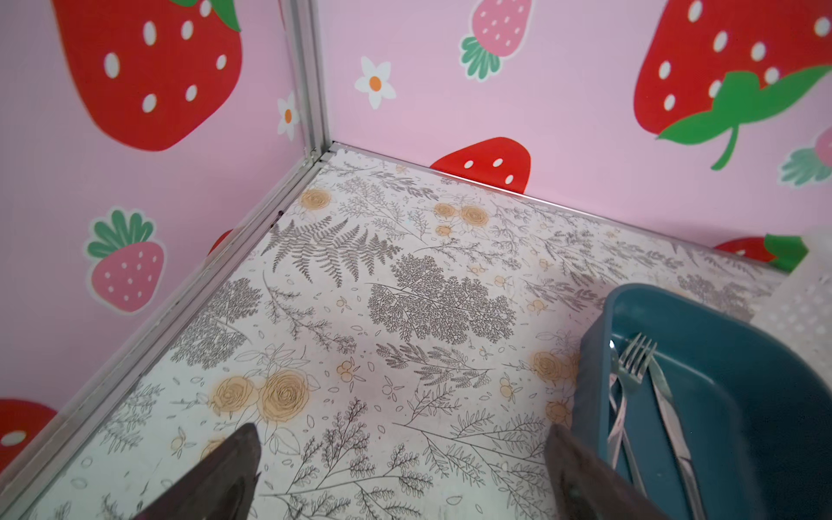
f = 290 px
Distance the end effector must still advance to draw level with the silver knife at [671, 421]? 10.9cm
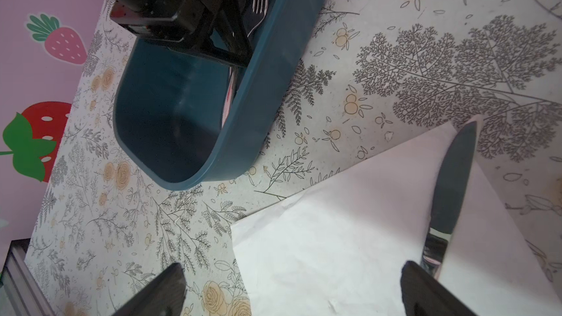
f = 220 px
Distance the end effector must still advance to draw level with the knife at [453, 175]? 5.8cm
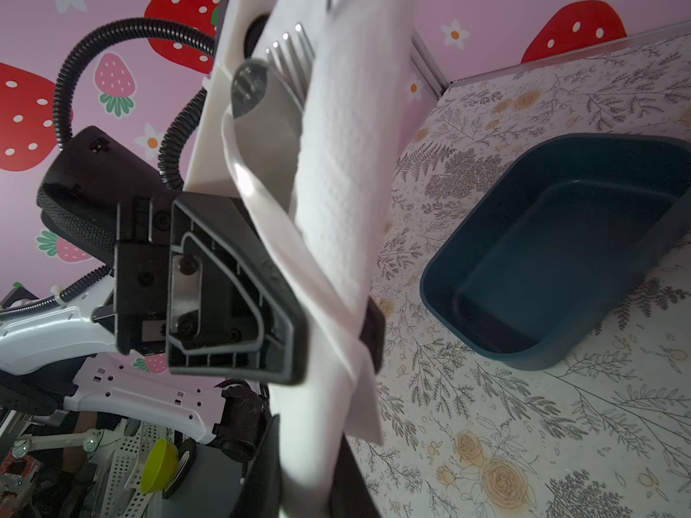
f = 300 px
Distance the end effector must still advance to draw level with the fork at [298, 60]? 2.6cm
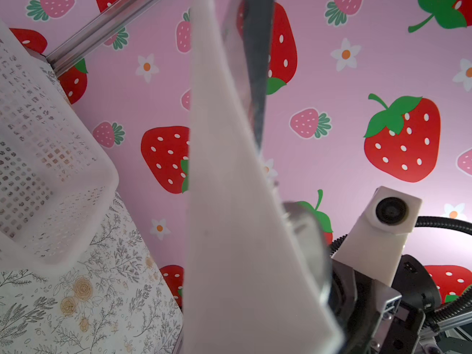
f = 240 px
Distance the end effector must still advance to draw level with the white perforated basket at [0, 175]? 29.2cm
